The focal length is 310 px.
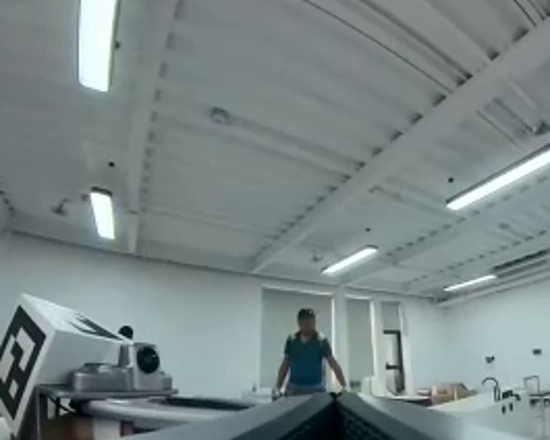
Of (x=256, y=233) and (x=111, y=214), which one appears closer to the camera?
(x=111, y=214)

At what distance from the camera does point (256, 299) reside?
207.50 inches

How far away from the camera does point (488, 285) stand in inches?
193.28

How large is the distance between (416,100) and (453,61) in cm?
41.4

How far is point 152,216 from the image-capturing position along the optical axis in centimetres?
396.1

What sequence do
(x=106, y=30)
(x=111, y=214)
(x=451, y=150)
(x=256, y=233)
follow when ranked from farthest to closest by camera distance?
(x=256, y=233) > (x=111, y=214) > (x=451, y=150) > (x=106, y=30)

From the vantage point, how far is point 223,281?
517.6 centimetres

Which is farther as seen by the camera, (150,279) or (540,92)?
(150,279)

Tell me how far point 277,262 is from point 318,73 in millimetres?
3672

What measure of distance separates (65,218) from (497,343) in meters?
7.434

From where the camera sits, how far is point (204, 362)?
455.5 centimetres

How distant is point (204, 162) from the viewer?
2.945 metres

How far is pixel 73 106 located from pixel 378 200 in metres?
3.024

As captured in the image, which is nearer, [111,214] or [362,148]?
[362,148]

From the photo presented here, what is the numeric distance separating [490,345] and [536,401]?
1.439 meters

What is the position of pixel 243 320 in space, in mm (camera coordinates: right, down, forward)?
(-540, 1633, 5044)

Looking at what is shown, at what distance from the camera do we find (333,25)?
168.0 cm

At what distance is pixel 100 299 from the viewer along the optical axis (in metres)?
4.344

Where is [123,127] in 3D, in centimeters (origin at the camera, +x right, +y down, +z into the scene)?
(-126.6, -76.2, 254.3)

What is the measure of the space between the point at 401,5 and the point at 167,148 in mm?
2146

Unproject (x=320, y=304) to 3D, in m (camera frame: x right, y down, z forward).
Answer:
(0.824, 1.572, 5.689)

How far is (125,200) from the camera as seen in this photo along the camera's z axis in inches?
141.65

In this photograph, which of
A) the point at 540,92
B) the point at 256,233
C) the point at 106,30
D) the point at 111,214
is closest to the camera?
the point at 106,30
